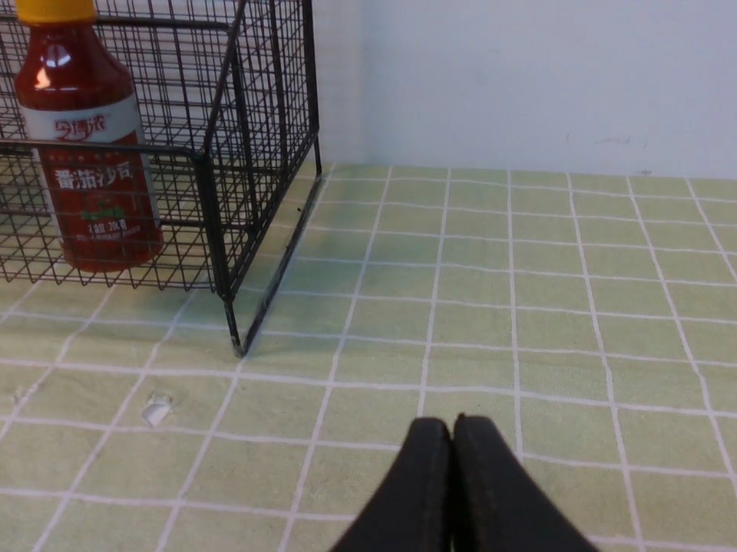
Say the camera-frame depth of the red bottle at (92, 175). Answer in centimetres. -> 37.6 centimetres
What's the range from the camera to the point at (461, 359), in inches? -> 15.4 inches
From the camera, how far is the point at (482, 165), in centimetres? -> 59.6 centimetres
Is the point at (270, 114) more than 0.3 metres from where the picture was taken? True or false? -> True
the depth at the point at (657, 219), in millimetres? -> 519 millimetres
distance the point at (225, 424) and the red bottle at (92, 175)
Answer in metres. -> 0.146 metres
